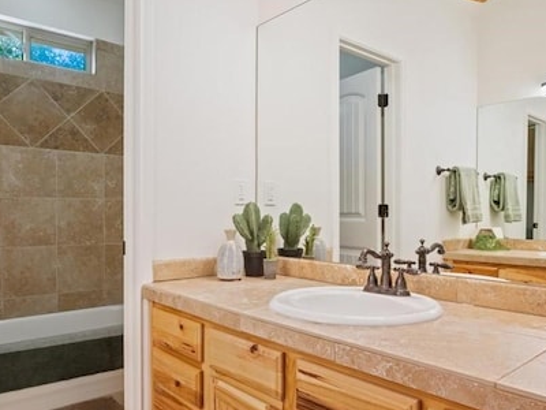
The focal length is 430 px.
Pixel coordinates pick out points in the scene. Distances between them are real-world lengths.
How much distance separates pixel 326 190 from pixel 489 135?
704mm

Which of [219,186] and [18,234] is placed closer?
[219,186]

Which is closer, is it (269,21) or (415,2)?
(415,2)

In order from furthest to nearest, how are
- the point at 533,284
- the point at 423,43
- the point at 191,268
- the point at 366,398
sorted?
the point at 191,268 > the point at 423,43 > the point at 533,284 > the point at 366,398

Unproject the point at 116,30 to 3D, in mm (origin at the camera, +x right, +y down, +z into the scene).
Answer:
(-1188, -1316, 3312)

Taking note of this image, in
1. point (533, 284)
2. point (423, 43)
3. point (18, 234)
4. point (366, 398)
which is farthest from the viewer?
point (18, 234)

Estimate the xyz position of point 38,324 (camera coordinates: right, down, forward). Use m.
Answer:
(-1.57, 0.80, 2.84)

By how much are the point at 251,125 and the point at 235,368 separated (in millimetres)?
1253

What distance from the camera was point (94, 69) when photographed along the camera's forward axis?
3187 millimetres

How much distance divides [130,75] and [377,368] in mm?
1461

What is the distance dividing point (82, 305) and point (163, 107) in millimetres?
1914

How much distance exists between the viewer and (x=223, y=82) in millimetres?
2050

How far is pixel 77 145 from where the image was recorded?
3.08 meters

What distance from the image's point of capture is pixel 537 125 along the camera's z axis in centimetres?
132

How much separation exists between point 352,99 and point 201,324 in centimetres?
109

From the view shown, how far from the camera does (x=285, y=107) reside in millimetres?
2093

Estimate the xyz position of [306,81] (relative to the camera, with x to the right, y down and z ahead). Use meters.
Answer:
(0.15, -0.57, 2.03)

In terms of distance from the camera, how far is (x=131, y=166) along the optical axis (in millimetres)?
1753

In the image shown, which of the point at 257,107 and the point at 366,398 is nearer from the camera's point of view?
the point at 366,398

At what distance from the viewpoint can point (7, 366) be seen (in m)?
2.17

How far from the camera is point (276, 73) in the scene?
2.13m

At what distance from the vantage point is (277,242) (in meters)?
2.08

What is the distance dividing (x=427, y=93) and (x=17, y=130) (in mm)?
2555
